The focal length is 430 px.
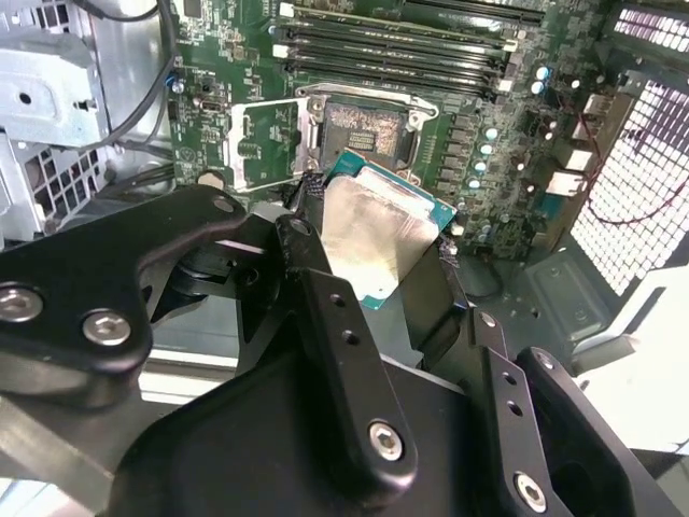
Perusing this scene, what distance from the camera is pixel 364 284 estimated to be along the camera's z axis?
0.15m

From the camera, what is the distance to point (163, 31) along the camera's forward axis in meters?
0.28

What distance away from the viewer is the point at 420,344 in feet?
0.42

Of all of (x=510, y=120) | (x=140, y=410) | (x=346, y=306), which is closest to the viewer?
(x=140, y=410)

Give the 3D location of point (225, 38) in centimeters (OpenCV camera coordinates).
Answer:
(-7.8, -14.5, 28.1)

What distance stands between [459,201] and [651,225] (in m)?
0.14

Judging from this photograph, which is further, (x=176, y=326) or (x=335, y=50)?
(x=335, y=50)

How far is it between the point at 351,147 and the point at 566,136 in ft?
0.51

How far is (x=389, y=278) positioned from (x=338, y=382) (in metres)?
0.09

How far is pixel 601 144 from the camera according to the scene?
0.951ft

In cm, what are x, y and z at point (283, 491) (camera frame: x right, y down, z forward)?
(-0.8, 3.1, 5.6)

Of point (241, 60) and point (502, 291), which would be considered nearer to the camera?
point (241, 60)

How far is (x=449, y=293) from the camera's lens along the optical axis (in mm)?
124

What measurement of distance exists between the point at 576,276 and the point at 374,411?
278 millimetres

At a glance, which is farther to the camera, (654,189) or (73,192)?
(73,192)

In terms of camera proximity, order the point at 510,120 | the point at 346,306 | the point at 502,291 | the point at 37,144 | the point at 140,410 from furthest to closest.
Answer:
the point at 502,291, the point at 510,120, the point at 37,144, the point at 346,306, the point at 140,410

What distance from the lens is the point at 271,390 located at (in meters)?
0.07

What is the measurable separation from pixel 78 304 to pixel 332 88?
266 millimetres

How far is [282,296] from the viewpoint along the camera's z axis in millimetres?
95

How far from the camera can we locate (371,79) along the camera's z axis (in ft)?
0.96

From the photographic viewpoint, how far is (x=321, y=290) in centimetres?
8.6

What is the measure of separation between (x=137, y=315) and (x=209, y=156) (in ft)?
0.94

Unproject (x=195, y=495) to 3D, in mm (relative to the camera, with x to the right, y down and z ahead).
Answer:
(-18, 29, 51)
